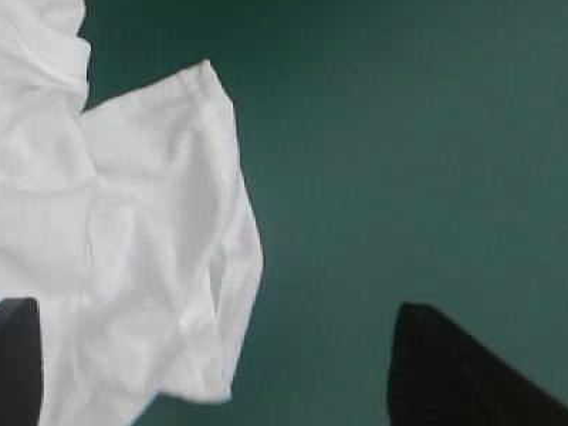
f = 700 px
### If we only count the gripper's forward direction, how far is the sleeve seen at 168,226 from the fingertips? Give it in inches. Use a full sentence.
The along-axis distance from the fingertips to the sleeve seen at 168,226 works out to 8.0 inches.

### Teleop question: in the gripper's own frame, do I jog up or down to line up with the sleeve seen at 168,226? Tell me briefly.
The gripper should go down.

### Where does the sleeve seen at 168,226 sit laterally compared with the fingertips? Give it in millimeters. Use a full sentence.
The TCP must translate sideways to align with the sleeve seen at 168,226, by 22 millimeters to the left.

